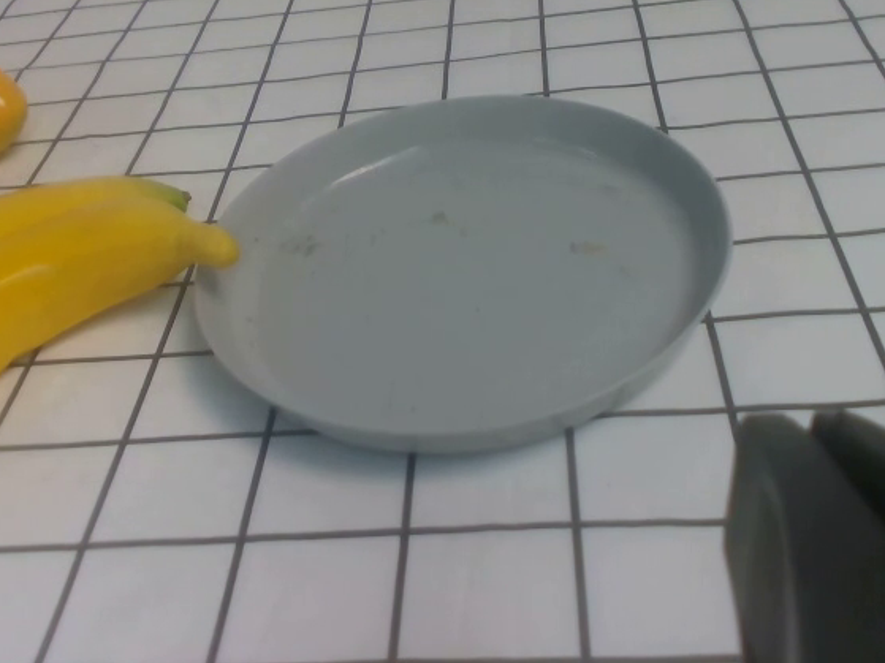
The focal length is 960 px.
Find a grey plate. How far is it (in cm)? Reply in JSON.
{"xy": [463, 265], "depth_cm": 35.8}
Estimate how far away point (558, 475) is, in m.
0.285
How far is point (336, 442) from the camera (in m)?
0.307
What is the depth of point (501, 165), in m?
0.401
